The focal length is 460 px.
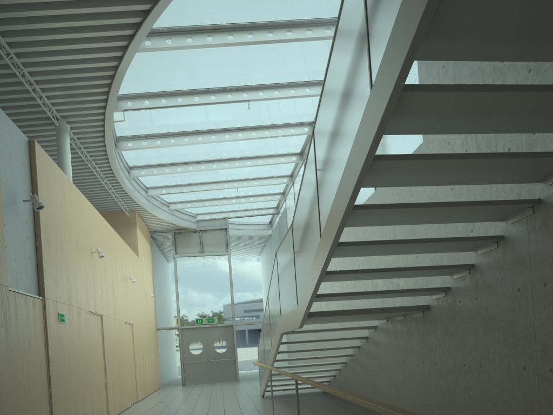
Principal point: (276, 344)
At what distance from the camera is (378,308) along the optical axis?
537 cm

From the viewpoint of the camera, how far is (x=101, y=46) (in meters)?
6.04

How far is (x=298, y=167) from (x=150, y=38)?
657cm

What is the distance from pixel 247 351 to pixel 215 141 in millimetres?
8351

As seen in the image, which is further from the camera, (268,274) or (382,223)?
(268,274)

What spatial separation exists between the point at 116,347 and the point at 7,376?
203 inches

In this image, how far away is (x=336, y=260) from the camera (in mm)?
9410

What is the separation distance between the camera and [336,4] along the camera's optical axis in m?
6.59

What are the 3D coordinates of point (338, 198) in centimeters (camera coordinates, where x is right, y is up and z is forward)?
(45, 107, 334)

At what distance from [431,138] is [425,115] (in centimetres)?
281

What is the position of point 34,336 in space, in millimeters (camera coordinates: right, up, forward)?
(-2958, 98, 5616)

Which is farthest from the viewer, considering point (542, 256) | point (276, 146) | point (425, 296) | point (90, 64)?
point (276, 146)

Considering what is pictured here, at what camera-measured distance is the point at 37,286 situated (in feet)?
19.4

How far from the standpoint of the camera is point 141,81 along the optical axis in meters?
7.83

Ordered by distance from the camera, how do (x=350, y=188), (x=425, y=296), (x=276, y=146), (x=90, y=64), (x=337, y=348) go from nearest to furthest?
1. (x=350, y=188)
2. (x=425, y=296)
3. (x=90, y=64)
4. (x=337, y=348)
5. (x=276, y=146)

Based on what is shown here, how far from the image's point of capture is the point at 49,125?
7943 millimetres

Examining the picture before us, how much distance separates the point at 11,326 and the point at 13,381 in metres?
0.60

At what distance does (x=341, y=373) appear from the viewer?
9.64 m

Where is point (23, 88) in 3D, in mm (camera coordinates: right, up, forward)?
(-3704, 3754, 6716)

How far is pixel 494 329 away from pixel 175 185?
11.3 meters

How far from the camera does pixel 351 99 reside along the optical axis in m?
2.97

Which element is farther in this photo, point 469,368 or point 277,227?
point 277,227

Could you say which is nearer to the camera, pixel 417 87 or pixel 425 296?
pixel 417 87
